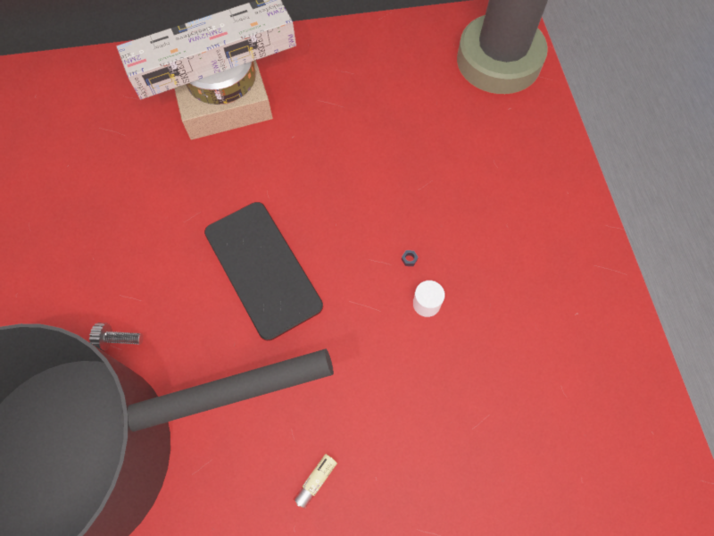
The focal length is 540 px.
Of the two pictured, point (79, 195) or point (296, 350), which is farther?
point (79, 195)

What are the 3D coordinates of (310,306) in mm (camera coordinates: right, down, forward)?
(-50, 41, 579)

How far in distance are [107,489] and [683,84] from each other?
1.95 m

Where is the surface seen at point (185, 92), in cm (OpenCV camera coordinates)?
(-20.7, -21.2, 65.5)

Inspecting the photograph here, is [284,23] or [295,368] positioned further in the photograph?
[284,23]

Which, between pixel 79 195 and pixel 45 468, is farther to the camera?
pixel 79 195

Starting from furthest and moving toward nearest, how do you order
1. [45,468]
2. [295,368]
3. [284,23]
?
1. [284,23]
2. [45,468]
3. [295,368]

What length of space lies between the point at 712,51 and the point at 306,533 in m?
2.03

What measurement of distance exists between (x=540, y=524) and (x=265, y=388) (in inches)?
11.52

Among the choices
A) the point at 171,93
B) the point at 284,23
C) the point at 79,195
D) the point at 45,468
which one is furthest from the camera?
the point at 171,93

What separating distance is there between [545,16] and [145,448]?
191.7cm

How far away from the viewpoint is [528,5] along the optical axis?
1.961 ft

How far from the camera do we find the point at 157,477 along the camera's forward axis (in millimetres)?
500

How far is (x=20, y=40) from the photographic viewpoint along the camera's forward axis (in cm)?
77.7

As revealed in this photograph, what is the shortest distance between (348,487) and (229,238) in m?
0.29

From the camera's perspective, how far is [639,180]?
63.26 inches

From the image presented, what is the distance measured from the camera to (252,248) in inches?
23.85

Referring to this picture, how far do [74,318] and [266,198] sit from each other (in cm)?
24.6

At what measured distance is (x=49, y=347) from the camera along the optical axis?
1.688 feet

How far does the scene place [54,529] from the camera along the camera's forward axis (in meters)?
0.50

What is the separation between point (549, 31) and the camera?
1.84m

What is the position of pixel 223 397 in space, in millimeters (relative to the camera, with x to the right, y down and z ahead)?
(-104, 101, 424)

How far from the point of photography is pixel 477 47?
68.4 cm
